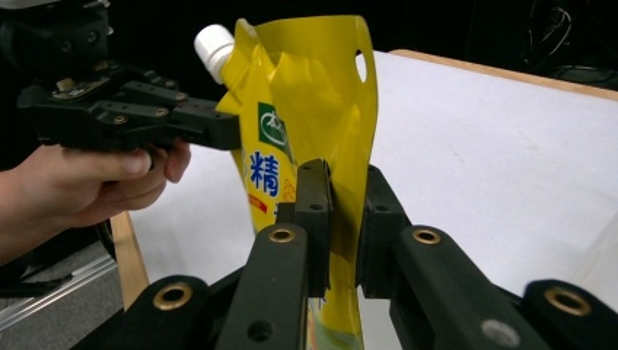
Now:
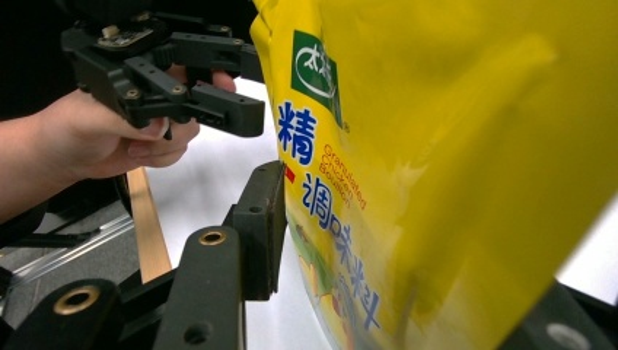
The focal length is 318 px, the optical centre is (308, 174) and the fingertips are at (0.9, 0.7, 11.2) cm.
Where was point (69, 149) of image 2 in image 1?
[49, 201]
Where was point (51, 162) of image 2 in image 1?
[32, 215]
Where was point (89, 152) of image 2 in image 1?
[71, 202]
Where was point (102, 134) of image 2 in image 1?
[84, 181]
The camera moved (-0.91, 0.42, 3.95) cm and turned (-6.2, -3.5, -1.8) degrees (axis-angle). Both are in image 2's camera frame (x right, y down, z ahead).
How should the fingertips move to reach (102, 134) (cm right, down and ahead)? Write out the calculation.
Match in image 1: (84, 181)
Lens distortion: small
With the camera's turn undone = (84, 181) rotated by (6.2, 3.5, 1.8) degrees = (111, 140)
Shift in x = 111 − 102 = 9 px, too small to triangulate
Estimated depth ≈ 22.7 cm
Right of the camera = (x − centre x) × depth ÷ focal length = (102 − 308) × 22.7 ÷ 318 = -14.7 cm
Down from the camera = (y − centre y) × depth ÷ focal length = (134 − 174) × 22.7 ÷ 318 = -2.9 cm
Offset = (right, down, depth) − fingertips = (-14.7, -2.9, 22.7) − (0.9, 0.7, 11.2) = (-15.6, -3.6, 11.5) cm
Between the fingers? no
